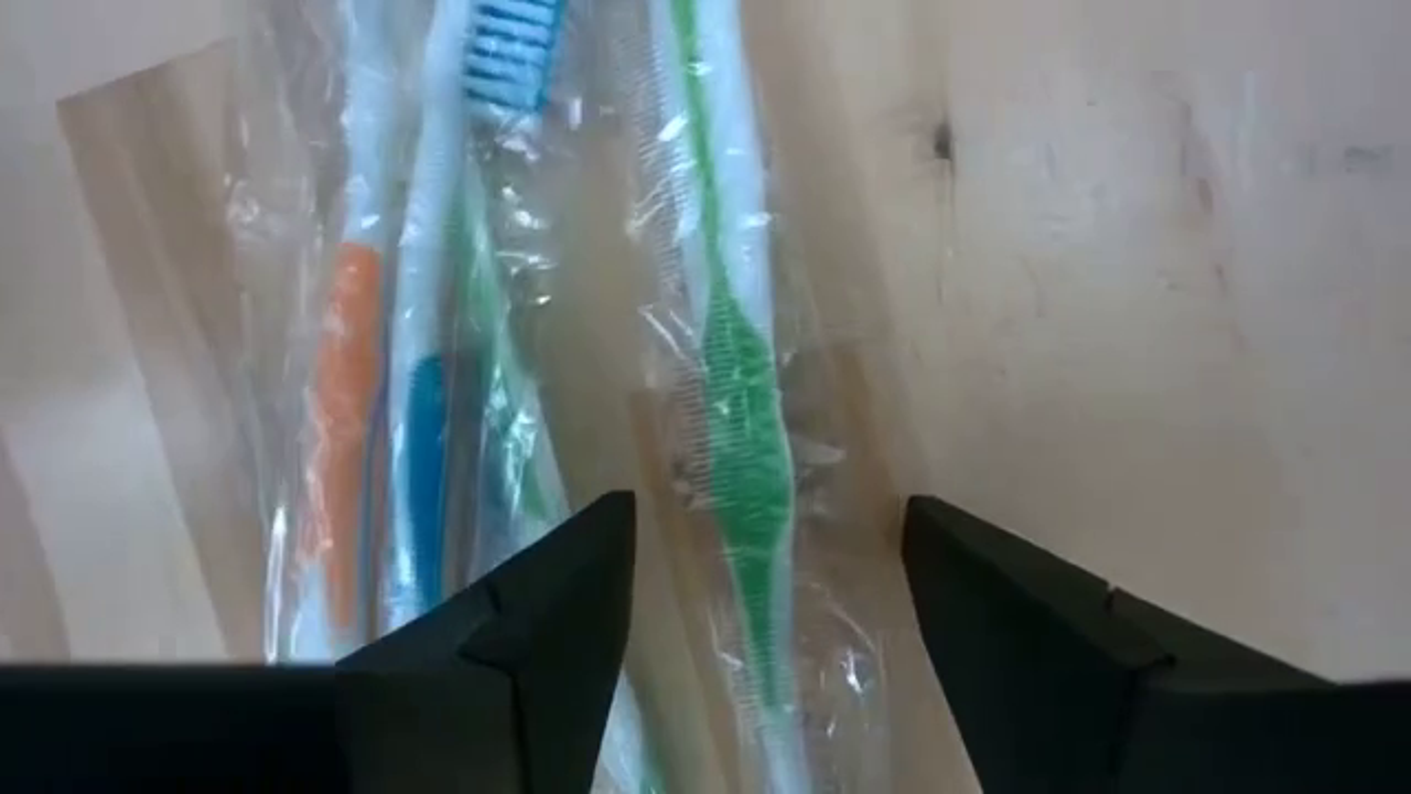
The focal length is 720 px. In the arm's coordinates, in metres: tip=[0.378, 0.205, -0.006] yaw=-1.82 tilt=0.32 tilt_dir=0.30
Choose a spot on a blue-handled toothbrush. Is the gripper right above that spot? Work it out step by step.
Blue-handled toothbrush: pixel (431, 477)
Going straight down, the gripper lands at: (775, 520)
Offset right in the picture ~ -0.054 m
Offset up in the picture ~ 0.006 m
Picture right, in the arm's axes = (cos(yaw), sin(yaw)) = (cos(-1.82), sin(-1.82)) = (-0.247, -0.969)
Picture up, in the arm's axes = (-sin(yaw), cos(yaw)) = (0.969, -0.247)
Move = offset right * picture right + offset up * picture up = -0.054 * (-0.247, -0.969) + 0.006 * (0.969, -0.247) = (0.019, 0.051) m
New position = tip + move = (0.378, 0.205) + (0.019, 0.051) = (0.397, 0.256) m
Length of the move = sqrt(0.019**2 + 0.051**2) = 0.054 m
Lined up (within 0.02 m)? 0.054 >= 0.02, so no
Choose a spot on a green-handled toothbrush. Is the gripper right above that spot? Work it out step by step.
Green-handled toothbrush: pixel (739, 420)
Going straight down, the gripper lands at: (775, 520)
Offset right in the picture ~ -0.006 m
Offset up in the picture ~ 0.016 m
Picture right, in the arm's axes = (cos(yaw), sin(yaw)) = (cos(-1.82), sin(-1.82)) = (-0.247, -0.969)
Picture up, in the arm's axes = (-sin(yaw), cos(yaw)) = (0.969, -0.247)
Move = offset right * picture right + offset up * picture up = -0.006 * (-0.247, -0.969) + 0.016 * (0.969, -0.247) = (0.017, 0.002) m
New position = tip + move = (0.378, 0.205) + (0.017, 0.002) = (0.395, 0.207) m
Length of the move = sqrt(0.017**2 + 0.002**2) = 0.017 m
Lined up (within 0.02 m)? 0.017 < 0.02, so yes
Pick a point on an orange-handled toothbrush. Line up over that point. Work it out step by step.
Orange-handled toothbrush: pixel (342, 420)
Going straight down, the gripper lands at: (775, 520)
Offset right in the picture ~ -0.070 m
Offset up in the picture ~ 0.014 m
Picture right, in the arm's axes = (cos(yaw), sin(yaw)) = (cos(-1.82), sin(-1.82)) = (-0.247, -0.969)
Picture up, in the arm's axes = (-sin(yaw), cos(yaw)) = (0.969, -0.247)
Move = offset right * picture right + offset up * picture up = -0.070 * (-0.247, -0.969) + 0.014 * (0.969, -0.247) = (0.031, 0.064) m
New position = tip + move = (0.378, 0.205) + (0.031, 0.064) = (0.409, 0.269) m
Length of the move = sqrt(0.031**2 + 0.064**2) = 0.071 m
Lined up to begin with (within 0.02 m)? 0.071 >= 0.02, so no
